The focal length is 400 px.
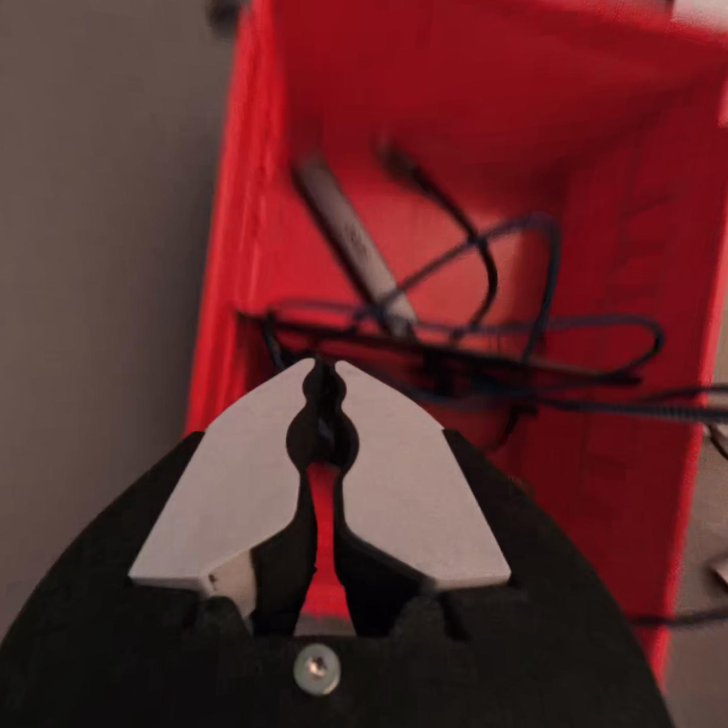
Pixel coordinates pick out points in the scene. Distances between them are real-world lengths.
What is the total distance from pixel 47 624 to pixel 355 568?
48mm

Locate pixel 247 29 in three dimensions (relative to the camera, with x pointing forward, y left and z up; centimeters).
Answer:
(16.5, 4.8, 13.2)

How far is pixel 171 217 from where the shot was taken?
25.5cm

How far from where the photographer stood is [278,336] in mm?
212

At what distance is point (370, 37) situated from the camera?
197 millimetres

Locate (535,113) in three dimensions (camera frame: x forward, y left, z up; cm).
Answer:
(23.9, -9.2, 13.6)

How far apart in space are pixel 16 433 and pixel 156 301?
0.12m

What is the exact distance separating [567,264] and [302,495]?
254 mm

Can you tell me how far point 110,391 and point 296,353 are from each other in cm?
12.9

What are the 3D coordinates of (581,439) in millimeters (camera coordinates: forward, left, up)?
(240, -124, -45)

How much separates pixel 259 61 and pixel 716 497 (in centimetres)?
38.4

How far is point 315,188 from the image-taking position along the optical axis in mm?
261

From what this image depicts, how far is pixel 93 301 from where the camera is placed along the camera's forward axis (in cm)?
24.6

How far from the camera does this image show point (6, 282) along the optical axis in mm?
240

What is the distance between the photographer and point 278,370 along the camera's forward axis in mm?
189

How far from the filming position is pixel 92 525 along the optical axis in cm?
6.6

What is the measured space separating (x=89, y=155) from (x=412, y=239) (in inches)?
8.42

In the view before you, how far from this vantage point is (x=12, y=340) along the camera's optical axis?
239 mm
